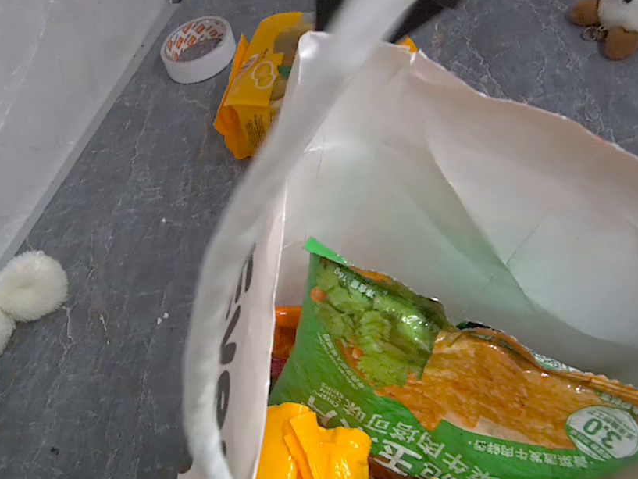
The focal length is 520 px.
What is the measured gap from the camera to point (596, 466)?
21.2cm

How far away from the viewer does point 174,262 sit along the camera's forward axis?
1.564ft

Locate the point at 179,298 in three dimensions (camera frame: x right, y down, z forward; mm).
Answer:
(-127, 49, 452)

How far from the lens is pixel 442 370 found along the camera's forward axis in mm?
205

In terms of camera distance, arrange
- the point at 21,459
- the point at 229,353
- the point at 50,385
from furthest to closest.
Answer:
the point at 50,385 > the point at 21,459 > the point at 229,353

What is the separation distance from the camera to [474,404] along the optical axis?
0.208m

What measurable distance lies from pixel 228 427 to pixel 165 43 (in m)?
0.647

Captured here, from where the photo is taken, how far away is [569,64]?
0.531 m

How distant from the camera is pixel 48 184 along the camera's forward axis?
1.924 ft

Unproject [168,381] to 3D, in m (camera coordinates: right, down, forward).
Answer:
(-0.124, 0.108, 0.405)

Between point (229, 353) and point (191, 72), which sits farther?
point (191, 72)

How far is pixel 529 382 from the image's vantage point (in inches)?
8.03

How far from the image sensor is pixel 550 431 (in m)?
0.208

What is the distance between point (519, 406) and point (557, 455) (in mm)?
25

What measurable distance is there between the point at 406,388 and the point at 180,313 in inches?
11.05

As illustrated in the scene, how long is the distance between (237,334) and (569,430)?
155 mm

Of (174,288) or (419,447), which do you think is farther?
(174,288)

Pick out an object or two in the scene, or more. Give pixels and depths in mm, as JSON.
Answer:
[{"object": "ringed badge", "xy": [175, 53], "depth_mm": 658}, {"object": "big green pkt", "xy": [465, 394], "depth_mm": 207}]
